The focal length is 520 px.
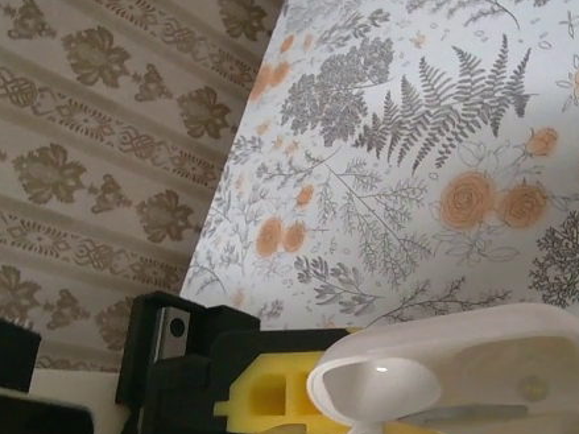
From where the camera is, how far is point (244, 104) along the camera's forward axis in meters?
0.714

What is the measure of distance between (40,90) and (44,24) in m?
0.069

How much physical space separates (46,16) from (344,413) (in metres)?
0.600

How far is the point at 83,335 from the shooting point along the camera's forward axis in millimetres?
626

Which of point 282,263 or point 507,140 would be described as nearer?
point 507,140

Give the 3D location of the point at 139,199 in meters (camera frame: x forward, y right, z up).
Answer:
(0.649, -0.181, 0.020)

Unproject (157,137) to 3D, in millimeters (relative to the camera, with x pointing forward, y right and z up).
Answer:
(655, -159, 96)

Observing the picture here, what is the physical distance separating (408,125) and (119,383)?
0.302 meters

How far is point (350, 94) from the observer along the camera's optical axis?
0.469 metres

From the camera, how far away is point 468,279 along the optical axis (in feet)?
0.990

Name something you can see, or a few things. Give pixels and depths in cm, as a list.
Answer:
- open case (495,371): 9.4 cm

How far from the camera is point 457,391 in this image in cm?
9.8

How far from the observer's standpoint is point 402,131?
39.6 centimetres

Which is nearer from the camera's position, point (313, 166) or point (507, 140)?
point (507, 140)

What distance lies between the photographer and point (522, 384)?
0.093m

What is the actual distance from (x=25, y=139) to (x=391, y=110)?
397mm

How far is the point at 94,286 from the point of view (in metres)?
0.628
